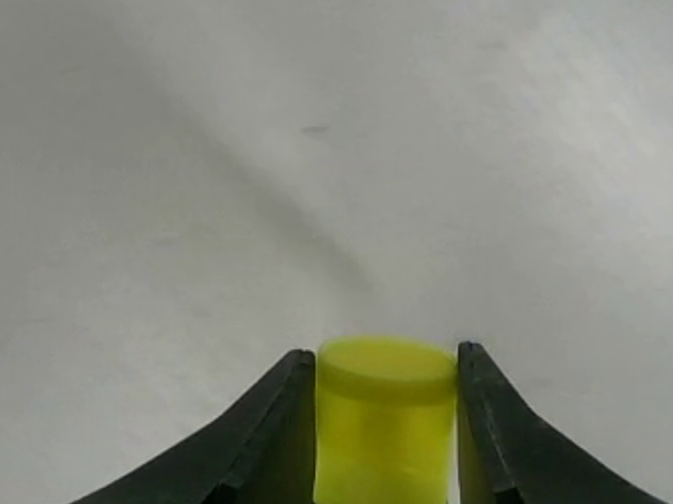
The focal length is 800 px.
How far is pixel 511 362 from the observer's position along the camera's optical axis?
0.221m

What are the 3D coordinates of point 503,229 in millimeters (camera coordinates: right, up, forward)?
(45, 6, 211)

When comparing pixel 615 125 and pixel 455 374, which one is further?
pixel 615 125

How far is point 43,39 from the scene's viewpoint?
0.639ft

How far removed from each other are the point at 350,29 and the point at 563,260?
0.274 ft

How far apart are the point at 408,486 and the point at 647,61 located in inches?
5.01

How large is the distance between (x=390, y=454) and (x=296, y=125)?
9.2 centimetres

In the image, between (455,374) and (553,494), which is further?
(455,374)

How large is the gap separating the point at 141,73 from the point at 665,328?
0.516 ft

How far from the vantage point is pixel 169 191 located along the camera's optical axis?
0.673 ft

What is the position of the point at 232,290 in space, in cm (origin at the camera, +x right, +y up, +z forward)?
(-2.7, -1.0, 21.3)

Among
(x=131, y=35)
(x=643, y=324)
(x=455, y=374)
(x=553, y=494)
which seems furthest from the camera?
(x=643, y=324)

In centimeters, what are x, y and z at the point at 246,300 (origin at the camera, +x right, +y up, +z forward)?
(-2.3, -1.3, 21.3)

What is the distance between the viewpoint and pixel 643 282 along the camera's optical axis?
0.709 feet

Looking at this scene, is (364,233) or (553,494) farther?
(364,233)

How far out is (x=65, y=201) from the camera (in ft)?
0.673

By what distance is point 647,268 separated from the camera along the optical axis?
0.215 meters

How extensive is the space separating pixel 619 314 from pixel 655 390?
2.8 cm

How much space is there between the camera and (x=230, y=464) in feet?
0.297

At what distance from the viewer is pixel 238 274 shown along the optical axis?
21.1cm

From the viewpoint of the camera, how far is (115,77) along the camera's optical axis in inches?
7.77

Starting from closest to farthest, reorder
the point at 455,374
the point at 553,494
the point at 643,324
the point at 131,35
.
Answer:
the point at 553,494, the point at 455,374, the point at 131,35, the point at 643,324

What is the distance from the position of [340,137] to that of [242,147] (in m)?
0.025
